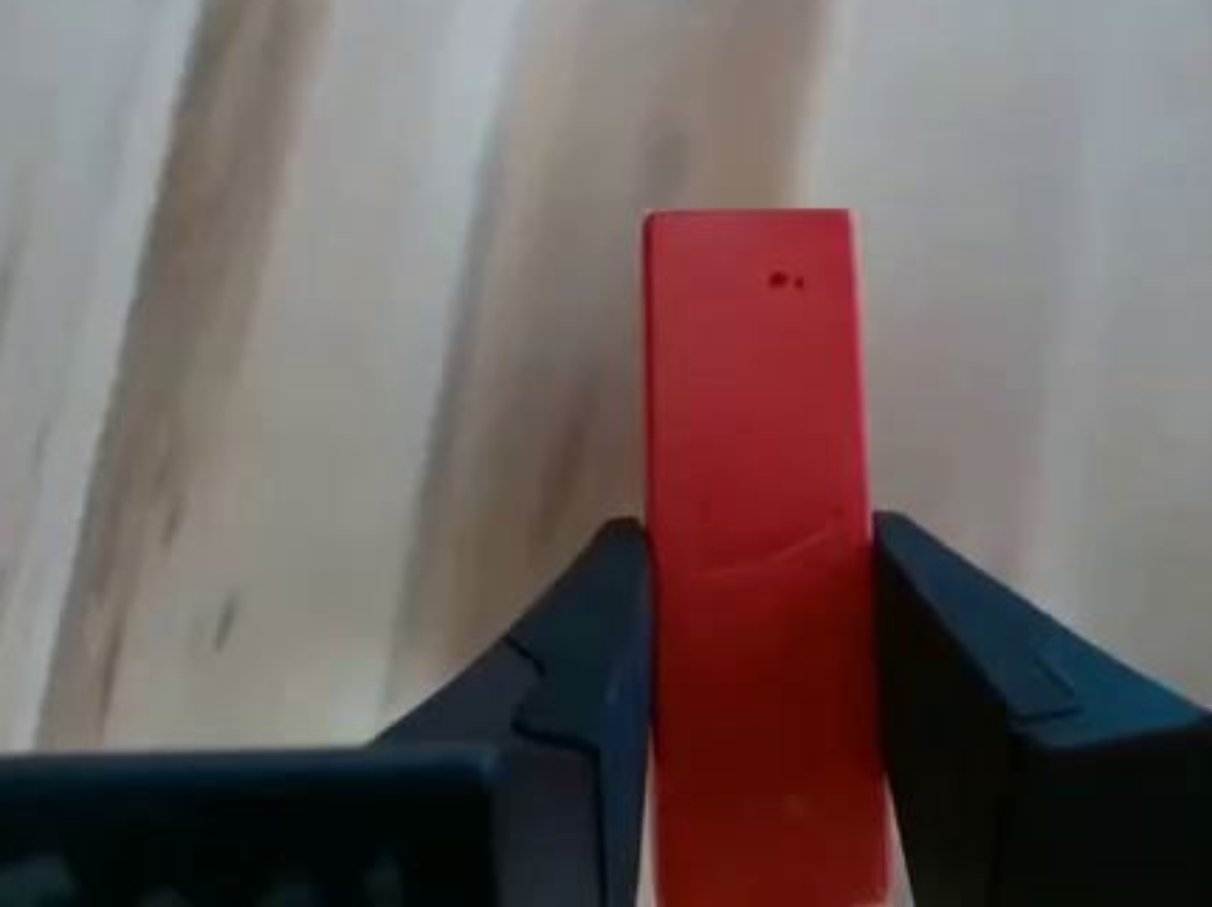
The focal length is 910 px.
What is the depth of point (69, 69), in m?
0.126
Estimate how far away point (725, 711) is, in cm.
9.0
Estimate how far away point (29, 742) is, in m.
0.121
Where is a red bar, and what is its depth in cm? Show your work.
Position in the image: (773, 837)
Edge pixels: (656, 561), (870, 556)
Size in pixels = √((870 - 656)² + (561 - 556)²) = 214 px
Real size ≈ 2.2 cm
Distance from the camera = focal length × real size / size in pixels = 910 × 2.2 / 214 = 9.4 cm
